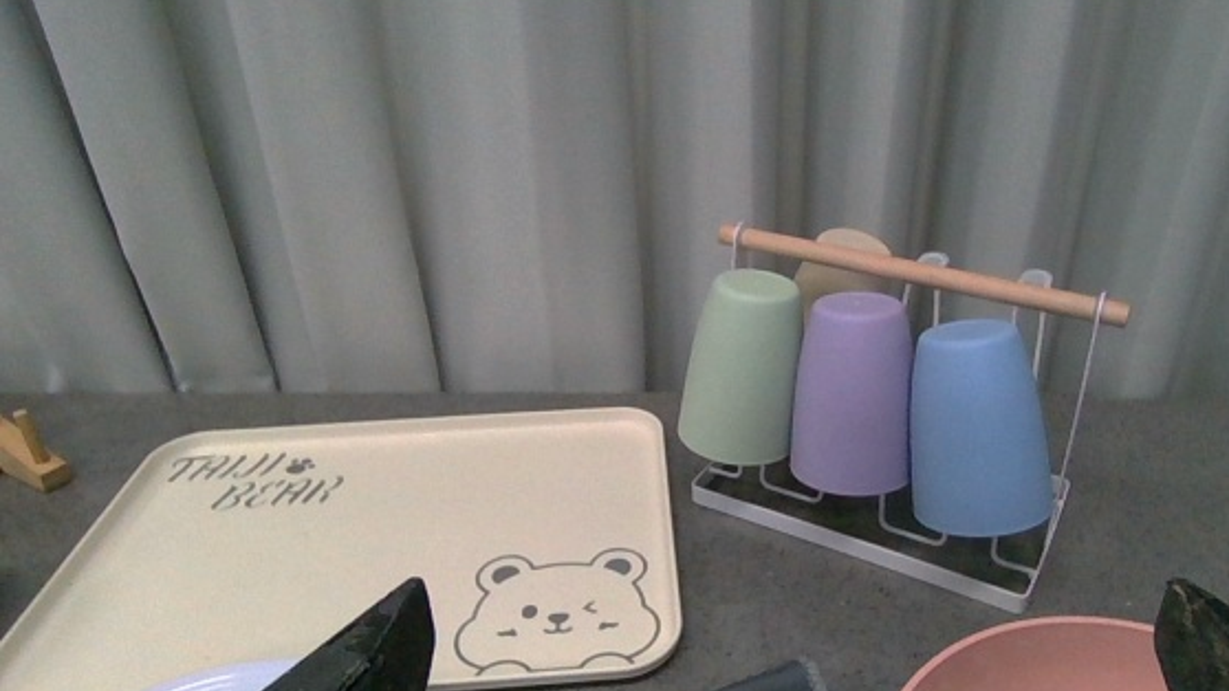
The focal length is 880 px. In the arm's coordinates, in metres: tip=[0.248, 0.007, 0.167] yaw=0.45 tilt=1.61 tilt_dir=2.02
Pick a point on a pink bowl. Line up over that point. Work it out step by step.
Pink bowl: at (1060, 685)
Going straight down, the gripper lands: below the picture
Error right in the picture ≈ 0.140 m
Error up in the picture ≈ 0.199 m
Picture right, in the arm's axes = (cos(yaw), sin(yaw)) = (cos(0.45), sin(0.45)) = (0.900, 0.435)
Picture up, in the arm's axes = (-sin(yaw), cos(yaw)) = (-0.435, 0.900)
Move = error right * picture right + error up * picture up = 0.140 * (0.900, 0.435) + 0.199 * (-0.435, 0.900) = (0.039, 0.240) m
New position = tip + move = (0.248, 0.007) + (0.039, 0.240) = (0.287, 0.247) m
Distance to move = sqrt(0.039^2 + 0.240^2) = 0.243 m
Lined up already (within 0.02 m)? 0.243 >= 0.02, so no
